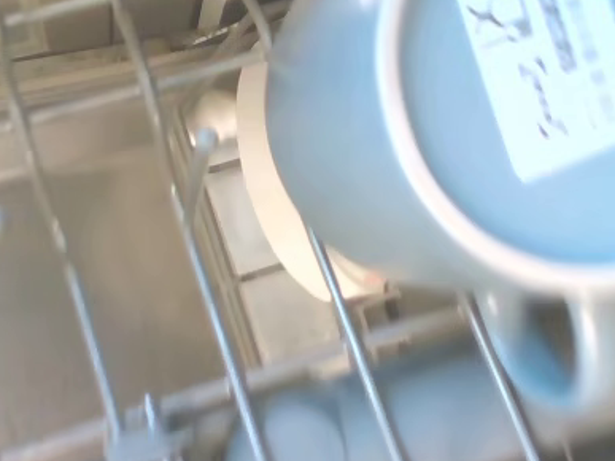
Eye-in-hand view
The camera sees the mug at (501, 105) at a depth of 16.8 cm.
The nearer to the camera, of the spot at pixel (151, 150) and the spot at pixel (563, 240), is the spot at pixel (563, 240).
Between the spot at pixel (582, 215) and the spot at pixel (250, 368), the more distant from the lens is the spot at pixel (250, 368).
From the lens, the spot at pixel (201, 410) is about 24.0 cm away.
